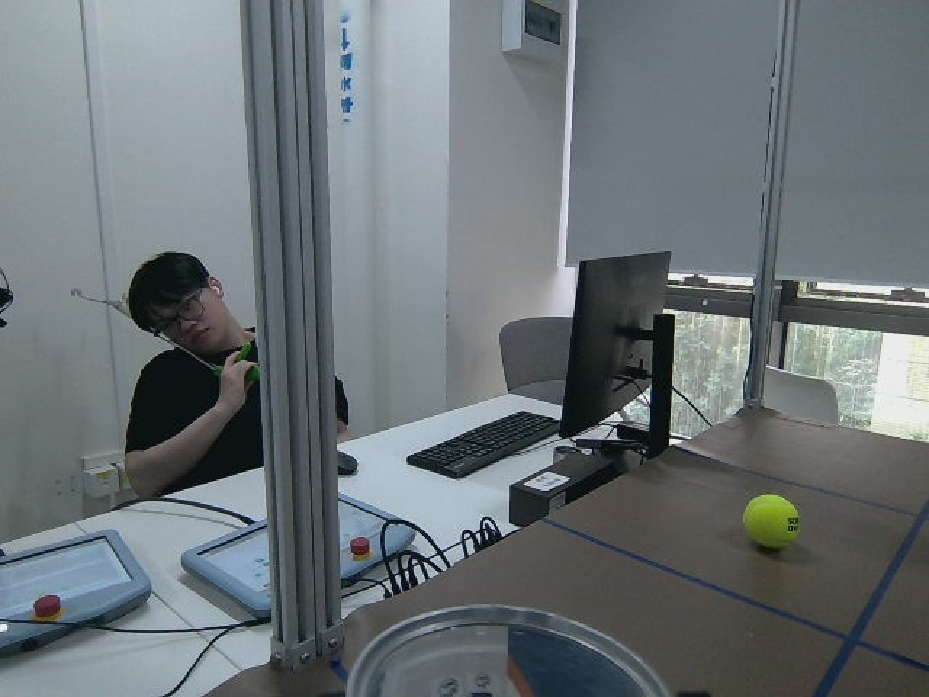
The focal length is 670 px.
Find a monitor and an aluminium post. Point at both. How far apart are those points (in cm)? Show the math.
Monitor: pixel (619, 341), depth: about 130.6 cm
Aluminium post: pixel (298, 333), depth: about 57.6 cm
Gap in the image plane: about 44.1 cm
Depth gap = 130.6 - 57.6 = 73.0 cm
Total distance = sqrt(gap in the image plane^2 + depth gap^2) = sqrt(44.1^2 + 73.0^2) = 85.3 cm
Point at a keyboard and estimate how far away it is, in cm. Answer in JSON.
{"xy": [485, 443], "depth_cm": 150.7}
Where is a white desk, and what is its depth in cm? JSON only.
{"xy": [423, 503], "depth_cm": 123.5}
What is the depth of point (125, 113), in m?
2.24
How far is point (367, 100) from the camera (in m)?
2.51
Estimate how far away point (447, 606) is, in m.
0.73
